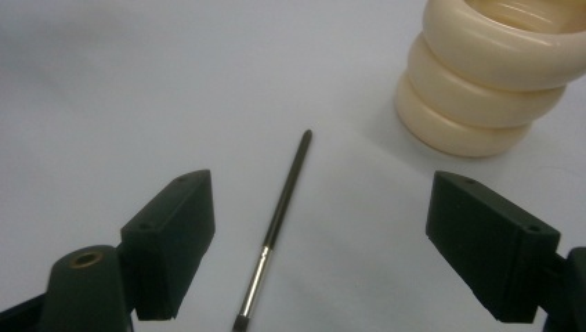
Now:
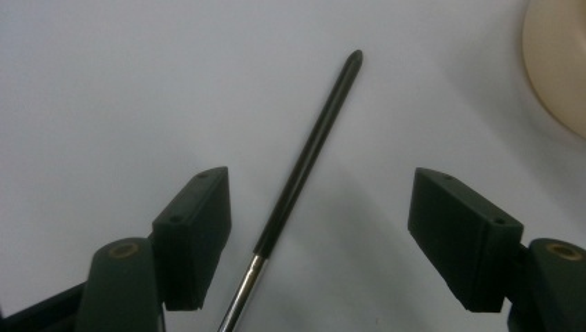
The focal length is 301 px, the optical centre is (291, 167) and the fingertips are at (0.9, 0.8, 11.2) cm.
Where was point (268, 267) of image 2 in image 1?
[274, 257]
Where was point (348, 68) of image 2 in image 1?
[305, 138]
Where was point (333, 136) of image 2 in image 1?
[303, 175]
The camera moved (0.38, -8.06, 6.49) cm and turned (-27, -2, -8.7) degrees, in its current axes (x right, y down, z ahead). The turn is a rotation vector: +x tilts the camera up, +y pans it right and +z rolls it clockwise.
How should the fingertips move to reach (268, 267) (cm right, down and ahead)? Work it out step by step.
In image 1: (274, 257)
Lens distortion: small
Corrected for the turn = (274, 257) rotated by (27, 2, 8.7) degrees = (283, 110)
Parallax in y = 110 - 267 = -157 px
Pixels from centre = 110 - 167 = -57 px
Depth = (focal length * move down - pixels from centre * move ahead) / parallax = (301 * (-8.06) - (-57) * 6.49) / (-157) = (-2426.06 - (-369.93)) / (-157) = -2056.13 / (-157) = 13.1 cm
Right of the camera = (x - centre x) * depth / focal length = (268 - 291) * 13.1 / 301 = -1.0 cm
Down from the camera = (y - centre y) * depth / focal length = (267 - 167) * 13.1 / 301 = 4.4 cm
Offset = (right, down, depth) - fingertips = (-1.0, 4.4, 13.1) - (0.9, 0.8, 11.2) = (-1.9, 3.6, 1.9) cm
Between the fingers? no
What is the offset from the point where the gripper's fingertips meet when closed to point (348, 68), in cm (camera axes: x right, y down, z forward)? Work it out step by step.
In image 1: (305, 138)
Lens distortion: small
Corrected for the turn = (305, 138) rotated by (27, 2, 8.7) degrees = (336, -20)
Parallax in y = -20 - 68 = -88 px
Pixels from centre = -20 - 167 = -187 px
Depth = (focal length * move down - pixels from centre * move ahead) / parallax = (301 * (-8.06) - (-187) * 6.49) / (-88) = (-2426.06 - (-1213.63)) / (-88) = -1212.43 / (-88) = 13.8 cm
Right of the camera = (x - centre x) * depth / focal length = (348 - 291) * 13.8 / 301 = 2.6 cm
Down from the camera = (y - centre y) * depth / focal length = (68 - 167) * 13.8 / 301 = -4.5 cm
Offset = (right, down, depth) - fingertips = (2.6, -4.5, 13.8) - (0.9, 0.8, 11.2) = (1.7, -5.3, 2.6) cm
Between the fingers? no
